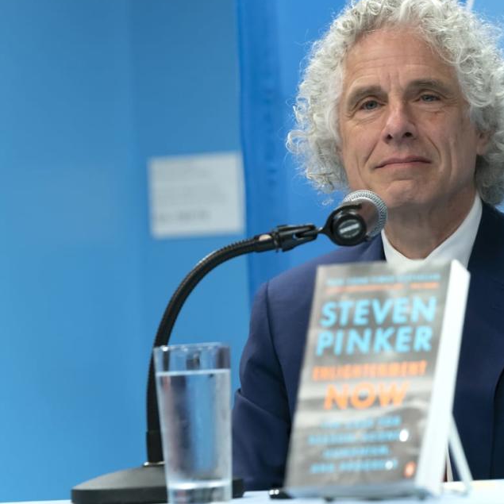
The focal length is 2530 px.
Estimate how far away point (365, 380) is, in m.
2.19
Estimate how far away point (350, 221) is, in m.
2.52
